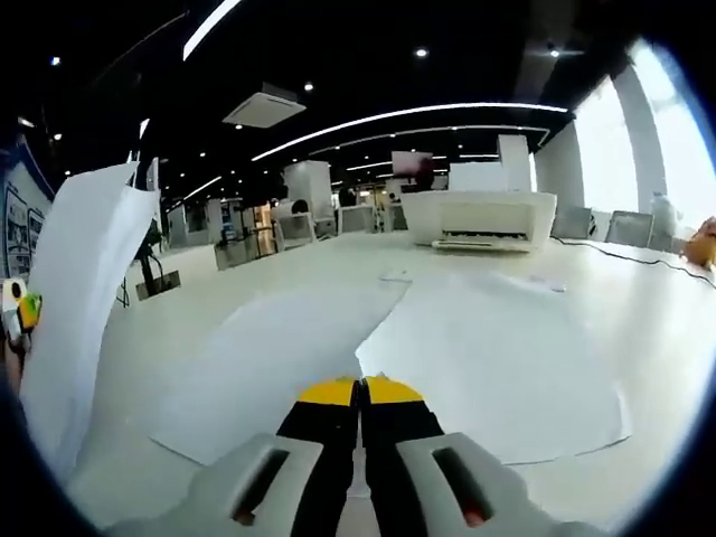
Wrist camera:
Determine the distance from the point at <281, 143> to the printer at <480, 218>. In cm, please. about 492.1 cm
how far away is the printer at <480, 218> from the camera in this shot
In cm, please. about 55.6 cm
The point at <350, 402> is how far from the camera in cm? about 8.1 cm
Which is at a greater distance from the camera, the point at <373, 208> or the point at <288, 358>? the point at <373, 208>
Find the distance between the point at <288, 358> and the point at <373, 264>. In cm, please. about 33.0 cm
Depth to the point at <281, 143>, please. In cm, please. about 426.9 cm
Estimate depth: the point at <373, 264>. In cm, please. about 48.8 cm
